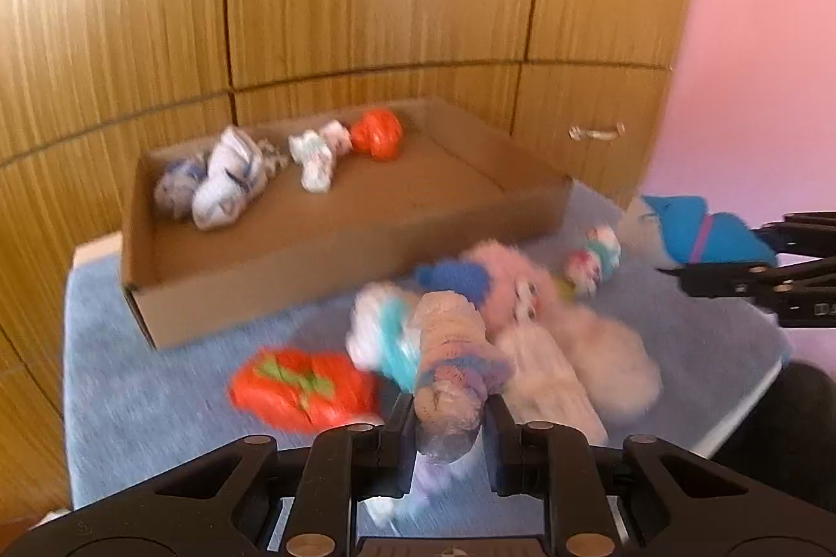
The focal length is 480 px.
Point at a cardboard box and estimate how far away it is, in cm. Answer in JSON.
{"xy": [459, 186], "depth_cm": 41.9}
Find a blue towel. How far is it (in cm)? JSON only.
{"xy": [142, 409], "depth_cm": 22.3}
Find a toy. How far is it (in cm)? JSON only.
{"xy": [294, 389], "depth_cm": 21.5}
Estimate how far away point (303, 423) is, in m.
0.218
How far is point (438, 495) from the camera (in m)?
0.211
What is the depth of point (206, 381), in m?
0.244
